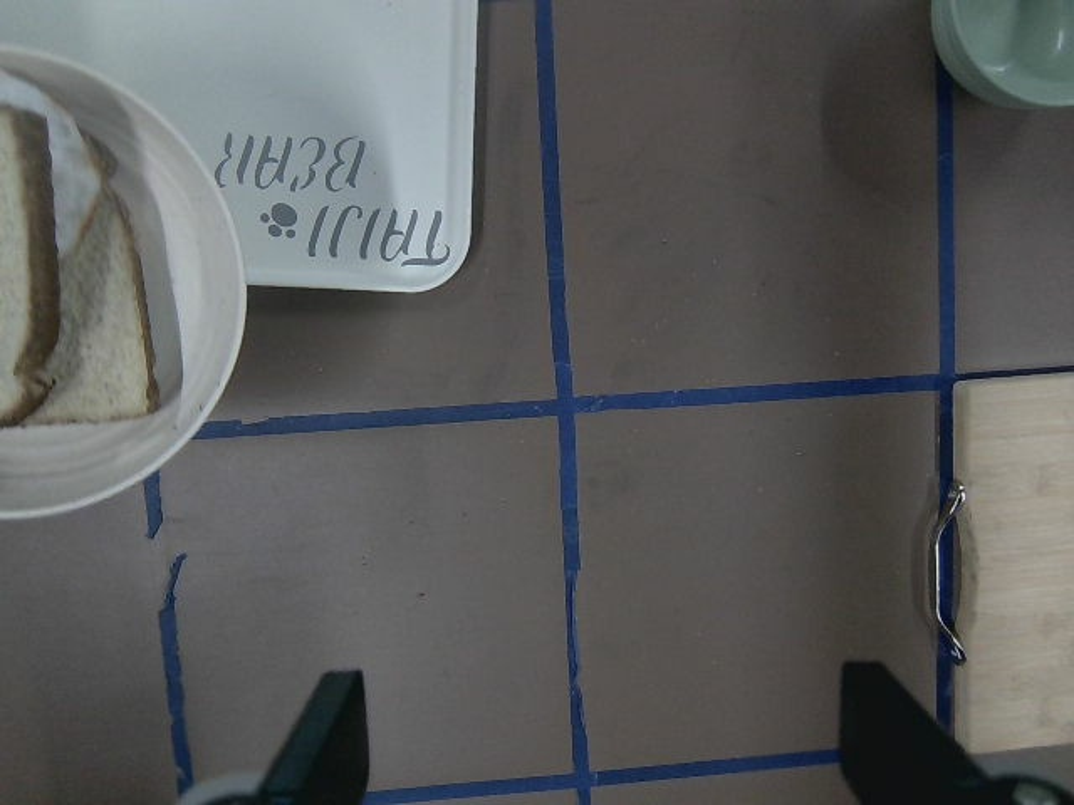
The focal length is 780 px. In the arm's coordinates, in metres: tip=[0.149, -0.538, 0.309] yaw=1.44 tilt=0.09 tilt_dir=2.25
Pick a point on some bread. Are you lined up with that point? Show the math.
Bread: at (27, 218)
Going straight down, the gripper lands at: (530, 477)
Offset right in the image ≈ -0.222 m
Offset up in the image ≈ 0.135 m
Image right, in the arm's axes = (cos(yaw), sin(yaw)) = (cos(1.44), sin(1.44)) = (0.130, 0.991)
Image up, in the arm's axes = (-sin(yaw), cos(yaw)) = (-0.991, 0.130)
Move = offset right × image right + offset up × image up = -0.222 × (0.130, 0.991) + 0.135 × (-0.991, 0.130) = (-0.163, -0.202) m
Target = tip + move = (0.149, -0.538) + (-0.163, -0.202) = (-0.014, -0.740) m
Distance to move = √((-0.163)² + (-0.202)²) = 0.260 m
Lined up (within 0.02 m)? 0.260 ≥ 0.02, so no
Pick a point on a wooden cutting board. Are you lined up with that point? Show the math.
Wooden cutting board: at (1012, 420)
Going straight down, the gripper lands at: (530, 477)
Offset right in the image ≈ 0.292 m
Offset up in the image ≈ 0.027 m
Image right, in the arm's axes = (cos(yaw), sin(yaw)) = (cos(1.44), sin(1.44)) = (0.130, 0.991)
Image up, in the arm's axes = (-sin(yaw), cos(yaw)) = (-0.991, 0.130)
Move = offset right × image right + offset up × image up = 0.292 × (0.130, 0.991) + 0.027 × (-0.991, 0.130) = (0.011, 0.293) m
Target = tip + move = (0.149, -0.538) + (0.011, 0.293) = (0.160, -0.245) m
Distance to move = √(0.011² + 0.293²) = 0.293 m
Lined up (within 0.02 m)? 0.293 ≥ 0.02, so no
